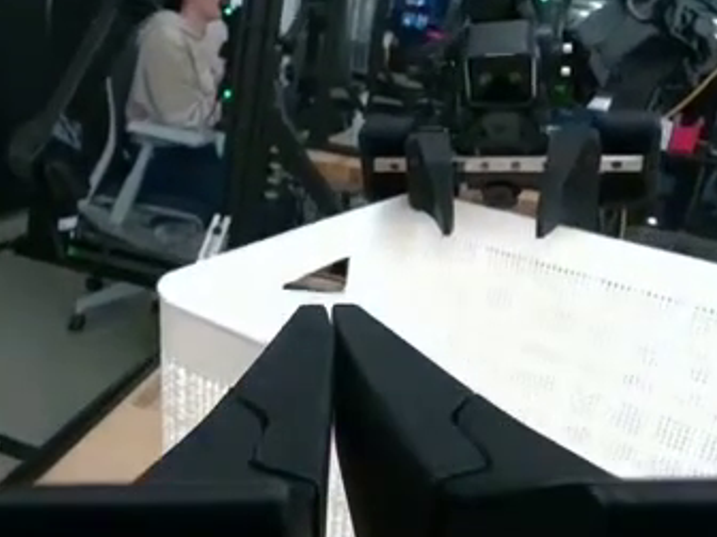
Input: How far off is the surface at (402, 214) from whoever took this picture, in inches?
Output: The surface at (402, 214) sits about 17.9 inches away.
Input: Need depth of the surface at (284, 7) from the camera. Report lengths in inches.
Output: 27.1 inches or so.
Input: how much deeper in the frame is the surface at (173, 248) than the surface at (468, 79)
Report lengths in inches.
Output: It's 16.6 inches deeper.
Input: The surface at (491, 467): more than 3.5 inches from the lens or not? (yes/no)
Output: no
